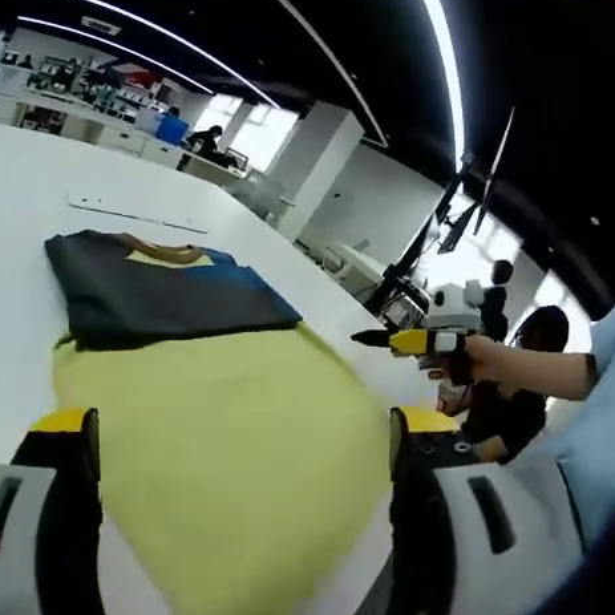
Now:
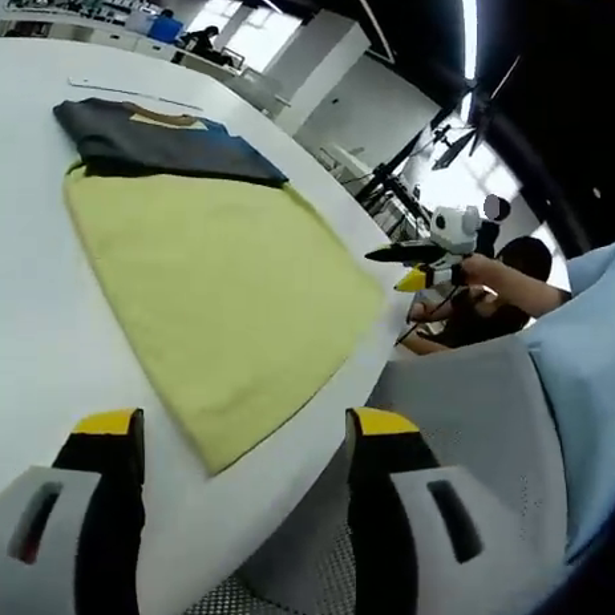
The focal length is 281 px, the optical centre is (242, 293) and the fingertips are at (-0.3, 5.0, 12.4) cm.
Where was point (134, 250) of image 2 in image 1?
[137, 458]
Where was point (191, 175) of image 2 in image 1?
[197, 336]
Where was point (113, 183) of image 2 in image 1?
[109, 361]
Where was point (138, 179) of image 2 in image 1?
[138, 352]
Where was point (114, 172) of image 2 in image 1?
[110, 345]
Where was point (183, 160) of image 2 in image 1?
[188, 317]
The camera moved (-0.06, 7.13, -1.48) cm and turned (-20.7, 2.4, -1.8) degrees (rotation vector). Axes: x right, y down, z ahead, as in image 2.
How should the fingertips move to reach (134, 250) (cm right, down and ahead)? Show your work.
In image 1: (137, 458)
Lens distortion: too large to triangulate
Depth ≈ 17.9 cm
Right of the camera ≈ -7.3 cm
Down from the camera ≈ -2.9 cm
Offset = (right, down, depth) - fingertips = (-7.3, -2.9, 17.9) - (-0.3, 5.0, 12.4) = (-7.0, -7.9, 5.5) cm
Between the fingers? no
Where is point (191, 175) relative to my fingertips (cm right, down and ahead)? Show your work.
In image 1: (197, 336)
Lens distortion: too large to triangulate
Depth ≈ 28.6 cm
Right of the camera ≈ -5.5 cm
Down from the camera ≈ -12.9 cm
Offset = (right, down, depth) - fingertips = (-5.5, -12.9, 28.6) - (-0.3, 5.0, 12.4) = (-5.2, -17.9, 16.2) cm
Between the fingers? no
